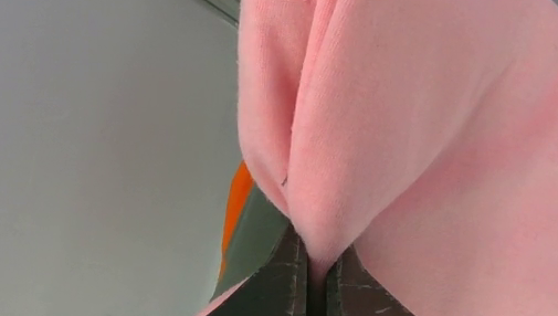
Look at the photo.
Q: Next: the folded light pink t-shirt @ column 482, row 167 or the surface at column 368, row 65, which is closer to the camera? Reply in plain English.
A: Of the surface at column 368, row 65 and the folded light pink t-shirt @ column 482, row 167, the one nearer the lens is the surface at column 368, row 65.
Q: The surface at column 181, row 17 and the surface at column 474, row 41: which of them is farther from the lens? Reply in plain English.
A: Of the surface at column 181, row 17 and the surface at column 474, row 41, the more distant from the viewpoint is the surface at column 181, row 17.
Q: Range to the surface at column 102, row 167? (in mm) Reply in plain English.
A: The range from the camera to the surface at column 102, row 167 is 385mm.
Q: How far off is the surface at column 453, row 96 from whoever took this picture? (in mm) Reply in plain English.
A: The surface at column 453, row 96 has a depth from the camera of 136mm.
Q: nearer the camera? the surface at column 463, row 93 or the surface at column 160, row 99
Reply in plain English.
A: Depth-wise, of the surface at column 463, row 93 and the surface at column 160, row 99, the nearer is the surface at column 463, row 93.
